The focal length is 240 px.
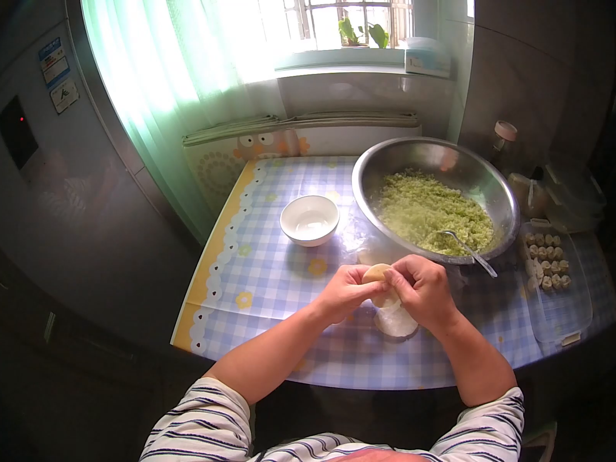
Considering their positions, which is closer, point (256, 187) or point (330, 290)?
point (330, 290)

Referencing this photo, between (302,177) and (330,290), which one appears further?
(302,177)

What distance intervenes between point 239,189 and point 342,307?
17.55 inches

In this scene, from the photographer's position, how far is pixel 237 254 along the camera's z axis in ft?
1.586

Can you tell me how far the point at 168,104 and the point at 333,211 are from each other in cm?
69.4

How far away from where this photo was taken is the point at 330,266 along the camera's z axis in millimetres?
437

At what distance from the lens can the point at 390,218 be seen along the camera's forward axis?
477mm

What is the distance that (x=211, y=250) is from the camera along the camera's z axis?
0.499 metres

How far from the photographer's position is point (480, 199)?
449 millimetres

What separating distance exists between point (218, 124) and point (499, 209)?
0.833 meters

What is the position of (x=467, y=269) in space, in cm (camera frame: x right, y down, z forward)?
(31.0, 7.8, 38.0)

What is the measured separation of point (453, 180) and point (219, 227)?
58.2 cm

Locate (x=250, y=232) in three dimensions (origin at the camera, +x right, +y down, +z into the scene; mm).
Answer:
(-129, 5, 517)

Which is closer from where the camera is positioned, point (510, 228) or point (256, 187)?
point (510, 228)

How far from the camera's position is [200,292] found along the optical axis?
17.09 inches

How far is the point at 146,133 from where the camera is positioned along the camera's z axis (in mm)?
714

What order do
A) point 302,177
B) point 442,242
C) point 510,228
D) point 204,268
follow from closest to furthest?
point 510,228 → point 442,242 → point 204,268 → point 302,177

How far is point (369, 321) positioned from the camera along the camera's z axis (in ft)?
1.184

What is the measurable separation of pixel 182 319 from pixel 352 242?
36.7 centimetres

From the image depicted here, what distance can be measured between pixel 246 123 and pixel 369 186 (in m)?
0.434

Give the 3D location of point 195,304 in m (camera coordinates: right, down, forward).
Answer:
(-0.225, 0.147, 0.417)

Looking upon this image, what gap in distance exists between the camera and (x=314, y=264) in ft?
1.452

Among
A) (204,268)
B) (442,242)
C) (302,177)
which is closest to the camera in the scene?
(442,242)
